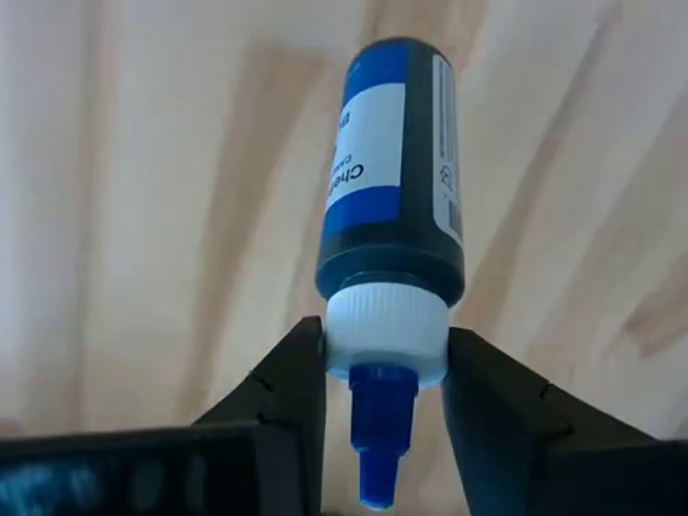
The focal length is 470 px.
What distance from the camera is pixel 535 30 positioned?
0.589 ft

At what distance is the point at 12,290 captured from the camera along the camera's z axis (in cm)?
23.7

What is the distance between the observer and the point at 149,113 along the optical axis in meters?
0.196

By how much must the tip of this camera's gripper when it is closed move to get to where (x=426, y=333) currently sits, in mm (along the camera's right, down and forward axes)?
(4, -6, -21)

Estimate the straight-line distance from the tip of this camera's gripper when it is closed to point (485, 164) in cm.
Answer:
12.5

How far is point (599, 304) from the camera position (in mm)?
240

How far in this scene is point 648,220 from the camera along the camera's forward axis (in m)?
0.217

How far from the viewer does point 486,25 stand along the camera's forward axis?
17.9cm

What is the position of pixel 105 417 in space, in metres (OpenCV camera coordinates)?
(-0.144, 0.097, 0.280)

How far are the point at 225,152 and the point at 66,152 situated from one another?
0.070m

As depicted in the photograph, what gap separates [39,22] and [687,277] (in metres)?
0.313

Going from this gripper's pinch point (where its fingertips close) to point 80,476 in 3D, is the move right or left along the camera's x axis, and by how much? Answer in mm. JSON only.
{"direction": "left", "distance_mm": 32}

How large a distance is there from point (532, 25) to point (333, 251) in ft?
0.468

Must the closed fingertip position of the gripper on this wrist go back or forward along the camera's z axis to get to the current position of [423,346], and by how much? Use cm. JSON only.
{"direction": "back", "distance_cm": 2.2}

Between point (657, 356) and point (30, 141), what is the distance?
1.095 ft

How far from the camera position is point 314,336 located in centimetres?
9.5

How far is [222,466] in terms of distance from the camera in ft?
0.116

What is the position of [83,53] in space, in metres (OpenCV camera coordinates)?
(-0.103, -0.081, 0.185)

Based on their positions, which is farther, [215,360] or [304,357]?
[215,360]

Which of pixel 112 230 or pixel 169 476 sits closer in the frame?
pixel 169 476

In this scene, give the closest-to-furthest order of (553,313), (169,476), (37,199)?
(169,476)
(37,199)
(553,313)

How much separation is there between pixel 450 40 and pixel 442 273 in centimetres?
12.6

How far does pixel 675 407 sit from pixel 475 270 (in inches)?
6.55

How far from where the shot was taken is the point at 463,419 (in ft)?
0.271

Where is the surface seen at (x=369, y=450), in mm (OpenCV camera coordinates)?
(5, 35, 83)

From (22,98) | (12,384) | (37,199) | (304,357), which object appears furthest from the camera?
(12,384)

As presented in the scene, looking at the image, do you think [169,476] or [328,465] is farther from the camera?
[328,465]
